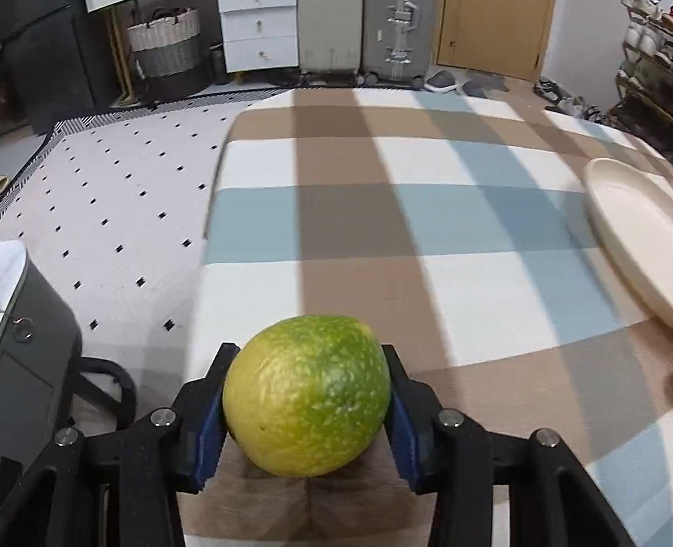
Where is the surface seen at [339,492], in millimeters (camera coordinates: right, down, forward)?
(3, 79, 105)

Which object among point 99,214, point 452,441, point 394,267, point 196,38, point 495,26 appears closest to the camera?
point 452,441

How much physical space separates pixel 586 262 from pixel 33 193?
1.87 meters

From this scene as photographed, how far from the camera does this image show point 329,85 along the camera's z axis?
62.66 inches

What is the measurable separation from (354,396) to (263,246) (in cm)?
10.5

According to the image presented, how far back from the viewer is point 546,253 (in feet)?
0.59

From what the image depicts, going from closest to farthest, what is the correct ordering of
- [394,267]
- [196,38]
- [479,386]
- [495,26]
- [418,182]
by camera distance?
[479,386] < [394,267] < [418,182] < [196,38] < [495,26]

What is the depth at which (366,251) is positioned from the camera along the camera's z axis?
16.9 centimetres

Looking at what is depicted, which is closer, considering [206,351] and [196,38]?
[206,351]

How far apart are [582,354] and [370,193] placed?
0.496 feet

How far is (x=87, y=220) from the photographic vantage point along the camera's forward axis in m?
1.00

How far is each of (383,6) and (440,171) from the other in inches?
64.62

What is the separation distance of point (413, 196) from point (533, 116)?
272mm

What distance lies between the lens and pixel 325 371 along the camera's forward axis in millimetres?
81

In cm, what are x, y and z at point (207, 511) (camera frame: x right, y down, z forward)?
(-4.5, 8.8, 9.6)

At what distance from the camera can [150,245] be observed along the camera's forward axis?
0.94 meters

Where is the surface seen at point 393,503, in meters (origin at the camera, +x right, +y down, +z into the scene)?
(0.023, 0.084, 0.102)

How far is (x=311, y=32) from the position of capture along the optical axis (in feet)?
4.52

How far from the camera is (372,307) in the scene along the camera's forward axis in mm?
149

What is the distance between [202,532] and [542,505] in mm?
111

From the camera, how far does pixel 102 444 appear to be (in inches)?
2.47

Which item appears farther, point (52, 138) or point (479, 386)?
point (52, 138)

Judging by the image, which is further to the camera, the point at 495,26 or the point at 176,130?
the point at 495,26
